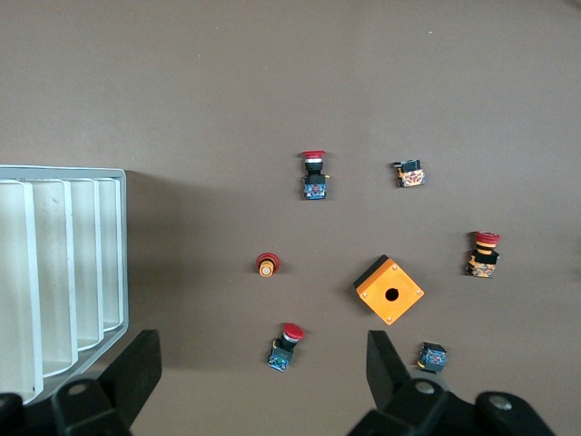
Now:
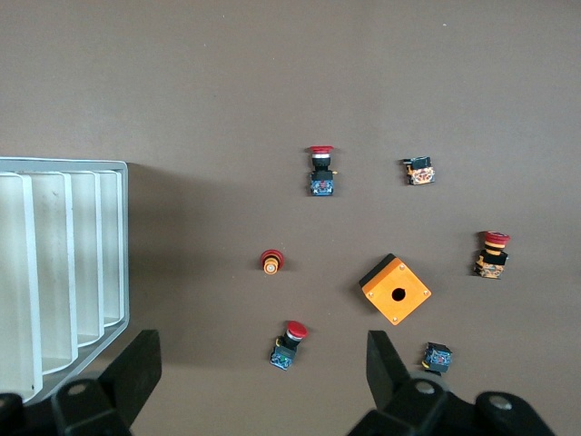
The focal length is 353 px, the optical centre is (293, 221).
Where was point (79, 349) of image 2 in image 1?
[79, 352]
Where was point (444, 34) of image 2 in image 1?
[430, 41]
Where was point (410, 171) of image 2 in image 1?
[401, 173]
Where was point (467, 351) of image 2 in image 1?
[461, 351]
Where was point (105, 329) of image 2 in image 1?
[105, 333]
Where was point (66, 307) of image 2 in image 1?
[66, 311]
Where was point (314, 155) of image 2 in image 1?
[307, 160]
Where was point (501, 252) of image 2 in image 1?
[492, 251]
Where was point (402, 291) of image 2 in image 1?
[395, 291]
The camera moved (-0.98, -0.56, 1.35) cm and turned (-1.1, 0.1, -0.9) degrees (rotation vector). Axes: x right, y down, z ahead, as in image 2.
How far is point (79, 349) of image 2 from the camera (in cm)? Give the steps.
Match in image 1: (79, 352)
Lens distortion: small
Without the rotation = (79, 352) rotated by (1.1, -0.1, 0.9) degrees = (78, 341)
Shift in y = 341 - 349 = -8 px, too small to triangulate
Estimated depth: about 49.2 cm
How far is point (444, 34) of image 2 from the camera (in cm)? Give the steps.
Match in image 1: (430, 41)
Lens distortion: small
Without the rotation = (430, 41) rotated by (1.1, -0.1, 0.9) degrees = (434, 35)
Shift in x = 434 - 444 = -10 px
Pixels from centre = 434 - 293 = 141 px
Depth = (focal length * move right - pixels from centre * move ahead) / shift = (353 * (-0.98) - 141 * 1.35) / (-10) = (-345.94 - 190.35) / (-10) = -536.29 / (-10) = 53.6 cm
